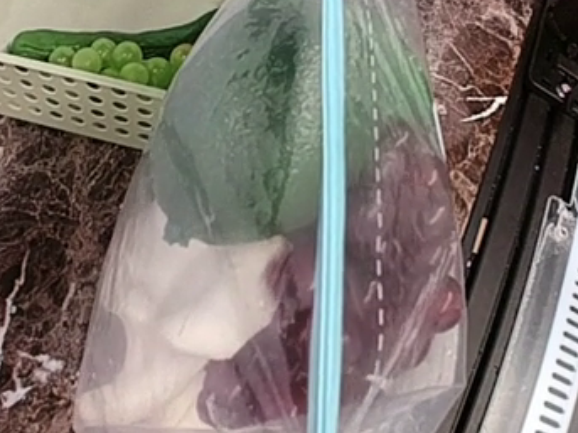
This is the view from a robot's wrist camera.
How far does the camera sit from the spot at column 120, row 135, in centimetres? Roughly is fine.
34 cm
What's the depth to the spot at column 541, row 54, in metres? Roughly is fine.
0.47 m
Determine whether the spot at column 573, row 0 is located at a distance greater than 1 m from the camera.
no
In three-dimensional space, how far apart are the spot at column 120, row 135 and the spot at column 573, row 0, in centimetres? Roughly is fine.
40 cm
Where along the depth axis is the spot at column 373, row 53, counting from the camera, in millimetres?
148 mm
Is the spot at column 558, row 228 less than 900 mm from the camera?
yes
